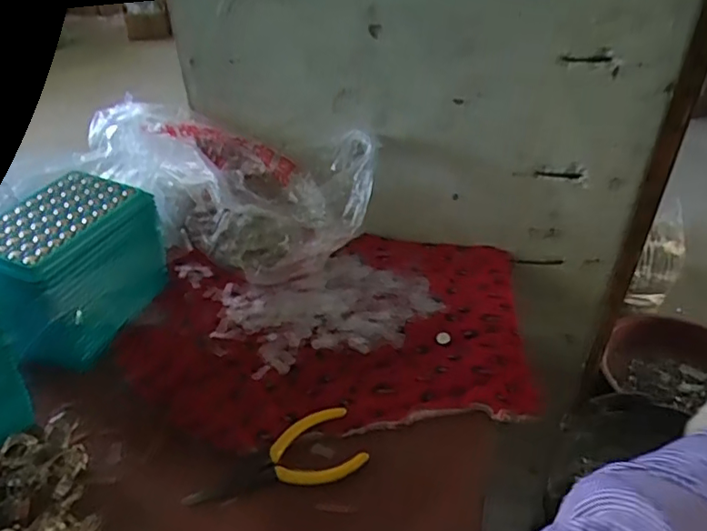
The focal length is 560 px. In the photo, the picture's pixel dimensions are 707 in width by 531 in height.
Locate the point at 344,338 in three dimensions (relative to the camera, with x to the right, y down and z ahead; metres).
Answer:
(-0.007, 0.063, 0.484)

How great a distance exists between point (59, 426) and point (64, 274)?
11.3 centimetres

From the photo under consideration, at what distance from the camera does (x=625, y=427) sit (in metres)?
1.044

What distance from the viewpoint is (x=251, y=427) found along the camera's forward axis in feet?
1.343

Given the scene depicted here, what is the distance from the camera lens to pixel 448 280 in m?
0.549

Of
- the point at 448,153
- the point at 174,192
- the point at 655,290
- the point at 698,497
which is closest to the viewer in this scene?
the point at 698,497

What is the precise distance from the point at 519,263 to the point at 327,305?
218 mm

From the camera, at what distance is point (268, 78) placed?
1.810 feet

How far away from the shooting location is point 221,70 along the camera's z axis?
56.1cm

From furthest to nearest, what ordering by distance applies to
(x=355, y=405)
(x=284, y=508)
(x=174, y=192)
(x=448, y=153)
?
(x=174, y=192), (x=448, y=153), (x=355, y=405), (x=284, y=508)

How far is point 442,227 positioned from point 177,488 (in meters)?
0.355

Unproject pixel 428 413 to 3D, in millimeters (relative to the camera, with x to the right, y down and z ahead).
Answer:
(56, 110, 420)

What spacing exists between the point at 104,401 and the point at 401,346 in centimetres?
24.0

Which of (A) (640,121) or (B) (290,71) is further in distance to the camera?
(A) (640,121)

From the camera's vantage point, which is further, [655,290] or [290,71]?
[655,290]

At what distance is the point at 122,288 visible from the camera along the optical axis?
47.4cm

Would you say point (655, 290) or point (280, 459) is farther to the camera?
point (655, 290)

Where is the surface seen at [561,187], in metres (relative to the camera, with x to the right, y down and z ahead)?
(0.199, -0.075, 0.542)

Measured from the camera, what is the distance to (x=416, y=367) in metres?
0.453

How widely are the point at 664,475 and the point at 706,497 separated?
2.0cm

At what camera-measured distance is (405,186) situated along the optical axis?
1.864ft

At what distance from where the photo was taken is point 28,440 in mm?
406

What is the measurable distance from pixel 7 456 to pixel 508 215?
474 millimetres
